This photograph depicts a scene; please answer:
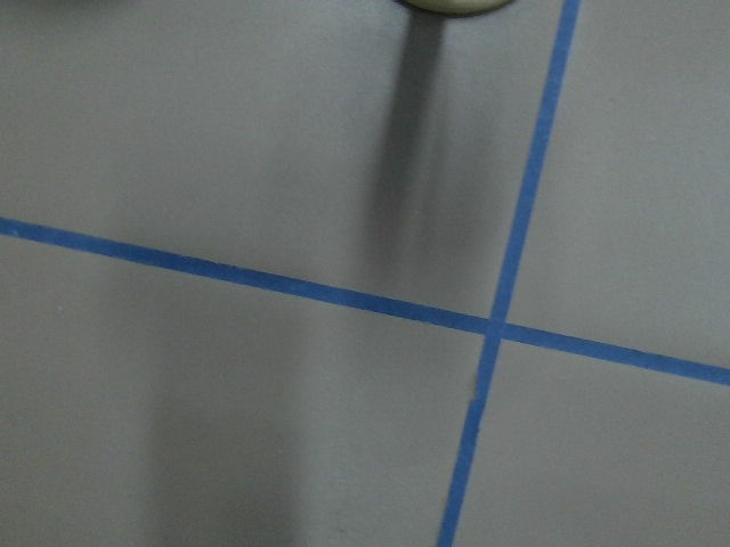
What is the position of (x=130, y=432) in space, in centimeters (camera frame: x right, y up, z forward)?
(-13.7, -9.3, 30.6)

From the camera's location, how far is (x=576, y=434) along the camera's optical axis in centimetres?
31.2

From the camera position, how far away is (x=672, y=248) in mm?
308

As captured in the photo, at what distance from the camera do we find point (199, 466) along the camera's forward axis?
308 mm

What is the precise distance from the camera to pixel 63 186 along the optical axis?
0.980ft

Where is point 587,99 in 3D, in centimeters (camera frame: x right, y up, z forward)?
(12.7, 9.9, 30.2)

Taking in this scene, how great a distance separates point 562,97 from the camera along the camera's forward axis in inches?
11.88

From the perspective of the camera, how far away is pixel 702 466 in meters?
0.31

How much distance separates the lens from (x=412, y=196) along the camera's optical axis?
303 mm

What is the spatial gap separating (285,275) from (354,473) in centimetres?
12.3

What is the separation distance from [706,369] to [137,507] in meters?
0.34

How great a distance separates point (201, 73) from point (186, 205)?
75mm

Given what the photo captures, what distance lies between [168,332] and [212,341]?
26 millimetres

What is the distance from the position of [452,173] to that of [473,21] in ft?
0.28

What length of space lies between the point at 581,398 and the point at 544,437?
0.03 m

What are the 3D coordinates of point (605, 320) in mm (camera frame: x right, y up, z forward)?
(140, -29, 309)

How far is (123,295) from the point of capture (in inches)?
11.91

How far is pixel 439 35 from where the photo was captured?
11.76 inches
